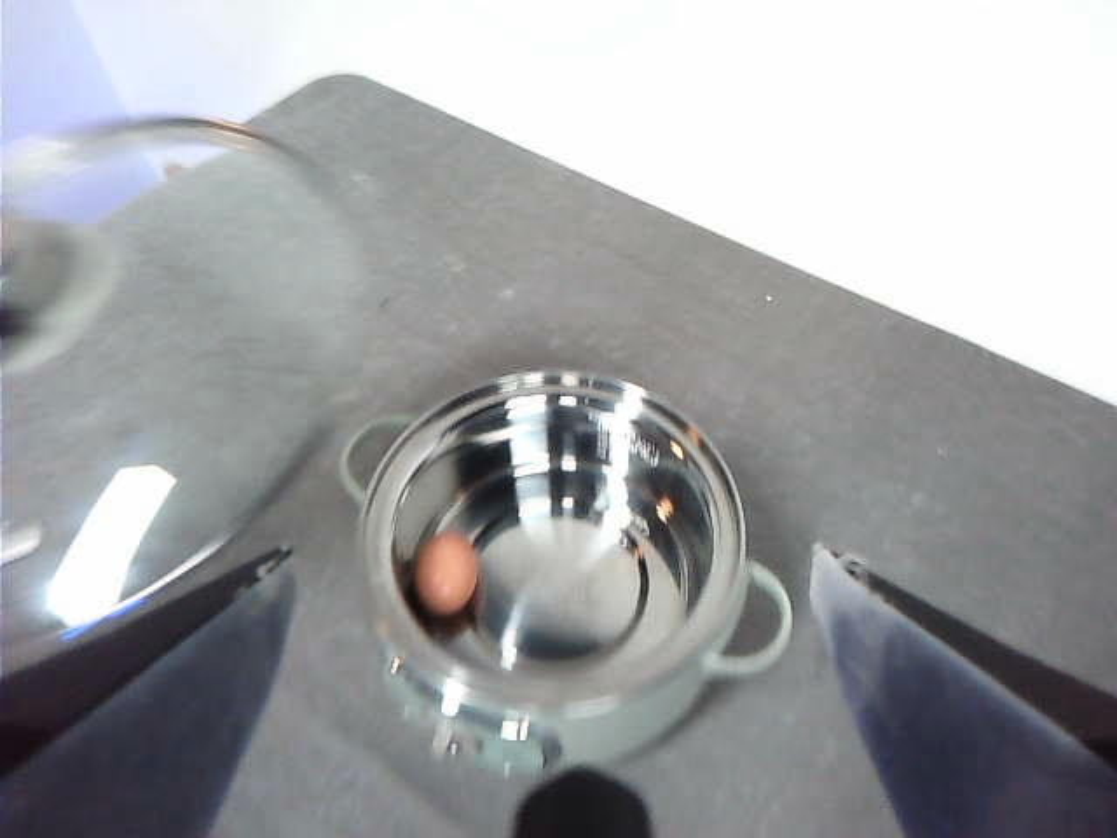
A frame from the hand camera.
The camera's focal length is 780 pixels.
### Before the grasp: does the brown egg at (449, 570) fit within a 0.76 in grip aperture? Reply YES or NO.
NO.

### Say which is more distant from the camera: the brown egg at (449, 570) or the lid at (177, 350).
The lid.

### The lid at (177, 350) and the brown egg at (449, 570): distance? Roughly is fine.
40 cm.

